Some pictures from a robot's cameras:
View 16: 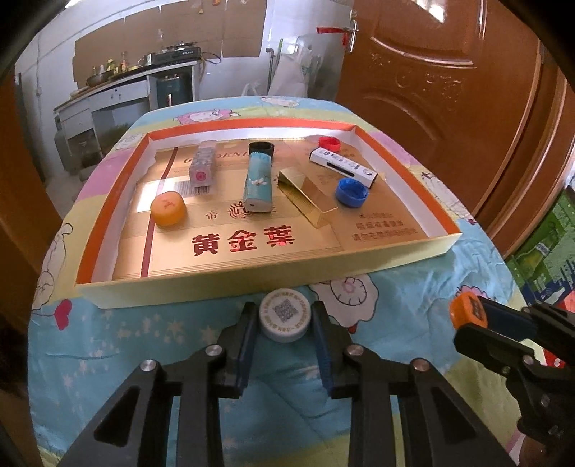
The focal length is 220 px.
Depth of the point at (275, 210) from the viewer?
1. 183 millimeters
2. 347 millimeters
1.
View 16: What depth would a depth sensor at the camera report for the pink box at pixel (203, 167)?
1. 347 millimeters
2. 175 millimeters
2.
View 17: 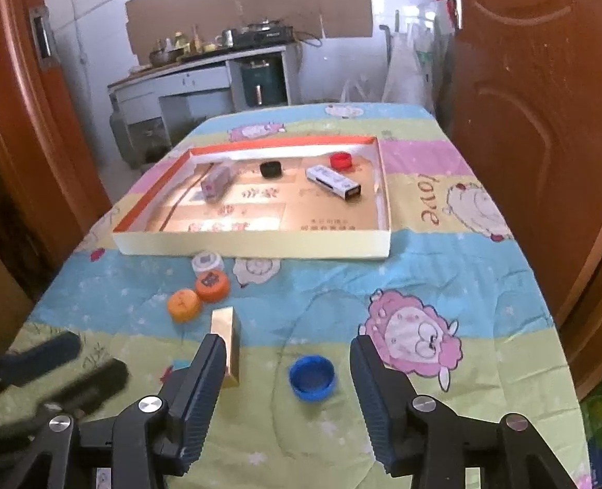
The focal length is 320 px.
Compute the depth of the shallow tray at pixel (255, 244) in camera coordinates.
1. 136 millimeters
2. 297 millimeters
2.
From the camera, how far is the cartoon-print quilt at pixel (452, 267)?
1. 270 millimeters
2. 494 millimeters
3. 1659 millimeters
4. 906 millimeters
1.
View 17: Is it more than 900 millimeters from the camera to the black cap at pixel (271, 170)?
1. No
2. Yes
1.
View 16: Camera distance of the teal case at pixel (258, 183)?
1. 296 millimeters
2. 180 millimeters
2.
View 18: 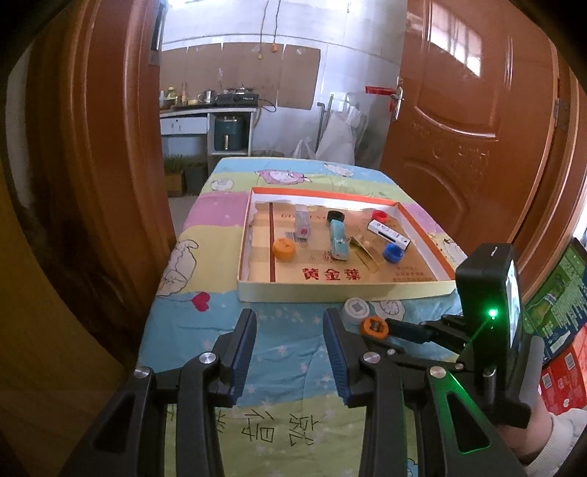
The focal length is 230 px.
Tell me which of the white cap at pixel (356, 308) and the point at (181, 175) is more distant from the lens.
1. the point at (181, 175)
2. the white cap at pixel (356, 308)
1.
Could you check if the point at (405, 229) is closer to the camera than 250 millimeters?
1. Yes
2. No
2.
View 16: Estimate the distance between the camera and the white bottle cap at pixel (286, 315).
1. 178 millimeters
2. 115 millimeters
2.
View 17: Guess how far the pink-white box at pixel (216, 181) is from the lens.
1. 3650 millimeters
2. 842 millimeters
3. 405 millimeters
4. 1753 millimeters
3.
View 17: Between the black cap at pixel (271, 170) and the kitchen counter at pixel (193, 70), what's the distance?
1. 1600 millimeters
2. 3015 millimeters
1.
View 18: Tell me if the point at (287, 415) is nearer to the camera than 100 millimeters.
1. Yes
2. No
2.
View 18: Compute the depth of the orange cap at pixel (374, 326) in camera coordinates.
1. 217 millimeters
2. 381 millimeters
1.
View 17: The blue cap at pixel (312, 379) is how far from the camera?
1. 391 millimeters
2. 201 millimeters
2.
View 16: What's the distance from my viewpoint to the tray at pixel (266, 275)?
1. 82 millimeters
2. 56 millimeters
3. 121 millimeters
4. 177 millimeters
3.
